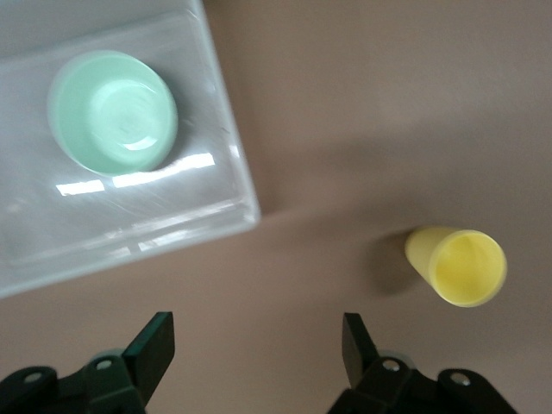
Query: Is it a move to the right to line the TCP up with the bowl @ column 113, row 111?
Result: no
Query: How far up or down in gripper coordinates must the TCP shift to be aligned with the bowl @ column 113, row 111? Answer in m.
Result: up 0.153 m
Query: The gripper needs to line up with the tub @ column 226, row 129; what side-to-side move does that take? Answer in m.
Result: left 0.049 m
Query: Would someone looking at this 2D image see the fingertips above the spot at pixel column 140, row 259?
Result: no
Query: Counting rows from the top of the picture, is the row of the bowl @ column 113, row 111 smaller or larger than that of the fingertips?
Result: smaller
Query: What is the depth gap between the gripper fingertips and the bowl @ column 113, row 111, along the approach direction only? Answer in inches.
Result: roughly 8.5 in
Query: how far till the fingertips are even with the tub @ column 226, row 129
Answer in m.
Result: roughly 0.224 m
